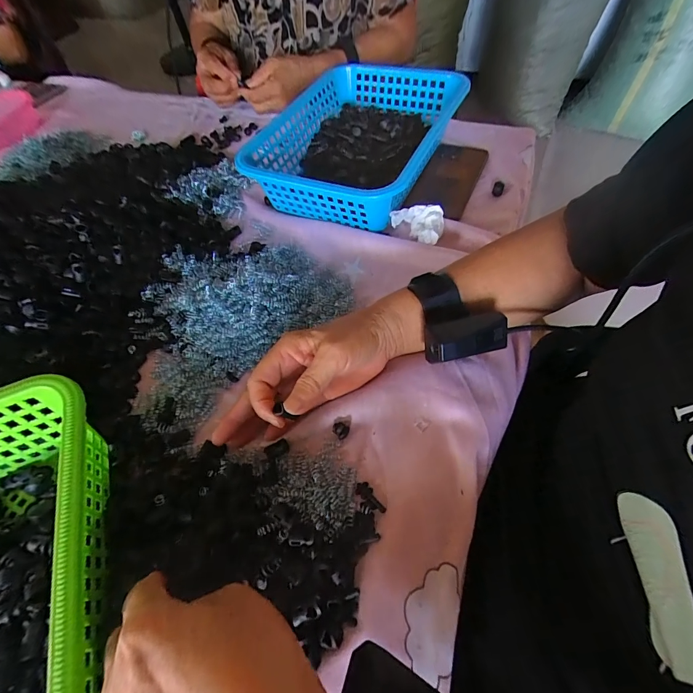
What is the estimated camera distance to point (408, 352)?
330mm

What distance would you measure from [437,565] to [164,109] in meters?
0.92

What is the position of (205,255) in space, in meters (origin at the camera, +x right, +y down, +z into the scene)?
(-0.172, -0.111, 0.427)

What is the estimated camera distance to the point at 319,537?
0.26 meters

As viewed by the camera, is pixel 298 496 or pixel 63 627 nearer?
pixel 63 627

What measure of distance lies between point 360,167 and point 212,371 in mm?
337

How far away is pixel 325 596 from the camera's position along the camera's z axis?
23.4 centimetres

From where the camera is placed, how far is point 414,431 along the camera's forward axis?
30.3 cm

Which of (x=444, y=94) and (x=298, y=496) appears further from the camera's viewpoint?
(x=444, y=94)

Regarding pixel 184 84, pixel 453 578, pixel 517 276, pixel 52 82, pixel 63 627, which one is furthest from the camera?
pixel 184 84

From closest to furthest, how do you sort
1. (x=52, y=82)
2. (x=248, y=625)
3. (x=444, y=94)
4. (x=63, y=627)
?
(x=248, y=625)
(x=63, y=627)
(x=444, y=94)
(x=52, y=82)

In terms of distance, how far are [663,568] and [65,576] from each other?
0.32 metres

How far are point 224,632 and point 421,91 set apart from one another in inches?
25.82

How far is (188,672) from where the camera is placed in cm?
14.7

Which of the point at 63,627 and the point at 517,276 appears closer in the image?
the point at 63,627

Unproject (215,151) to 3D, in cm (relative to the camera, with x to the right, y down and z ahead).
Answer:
(-22.2, -33.1, 59.0)

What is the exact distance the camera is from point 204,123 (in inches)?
26.32

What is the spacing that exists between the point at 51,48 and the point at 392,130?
129.2cm

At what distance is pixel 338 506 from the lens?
27.4 centimetres

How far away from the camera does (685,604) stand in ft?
0.53

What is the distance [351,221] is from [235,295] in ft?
0.56

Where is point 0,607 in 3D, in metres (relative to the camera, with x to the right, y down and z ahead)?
(-0.215, 0.162, 0.217)

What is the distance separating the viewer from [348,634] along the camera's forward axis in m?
0.23
